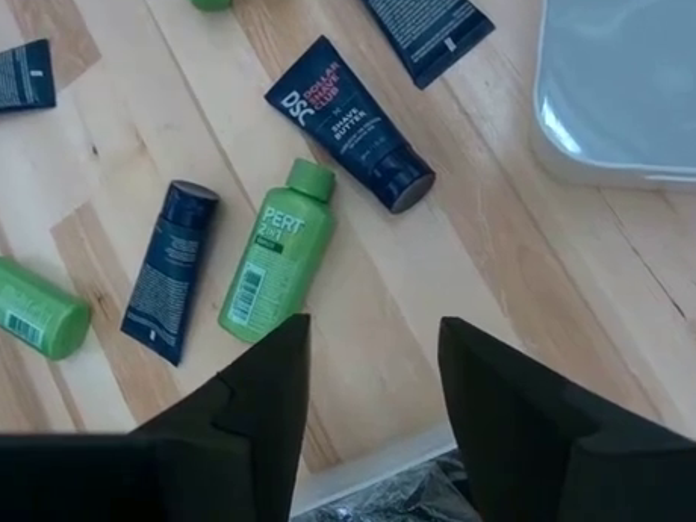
Is the gripper to the right or left of the dark navy shave-butter tube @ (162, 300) in the image?
right
Would the fingertips undershoot the level of the dark navy shave-butter tube were the gripper moved 4.5 inches forward along its axis? Reply YES or NO.
YES
From the green bottle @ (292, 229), is the gripper toward the left or right edge of the image?
right
